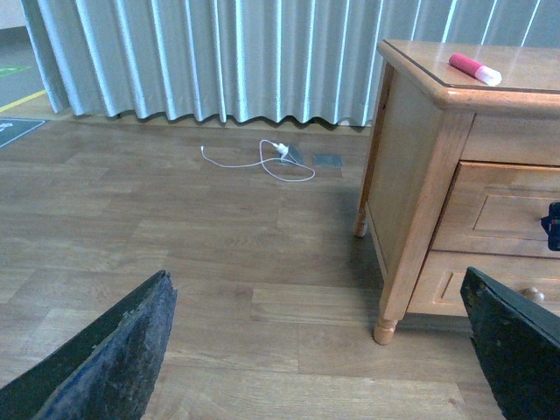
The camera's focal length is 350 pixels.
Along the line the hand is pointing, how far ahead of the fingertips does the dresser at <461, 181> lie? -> Roughly 34.7 cm ahead of the tips.
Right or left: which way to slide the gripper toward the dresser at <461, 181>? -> Easy: right.
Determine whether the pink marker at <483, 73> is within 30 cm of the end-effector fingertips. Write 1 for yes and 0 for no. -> 0
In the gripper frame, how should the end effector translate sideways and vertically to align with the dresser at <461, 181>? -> Move 23.4 cm right and 12.7 cm down.
